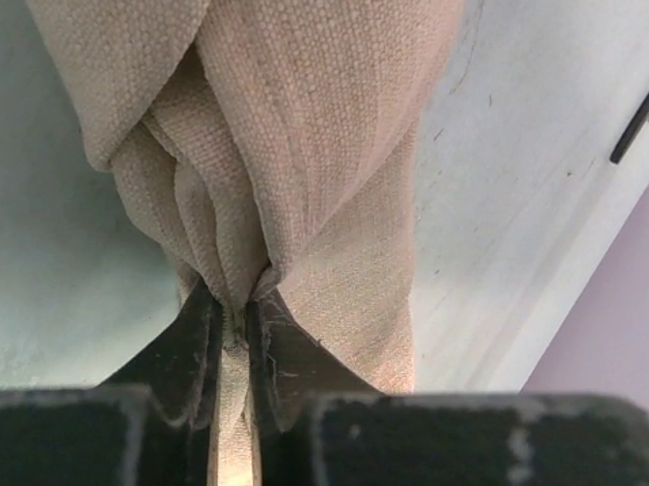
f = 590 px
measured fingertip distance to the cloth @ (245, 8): 0.08 metres
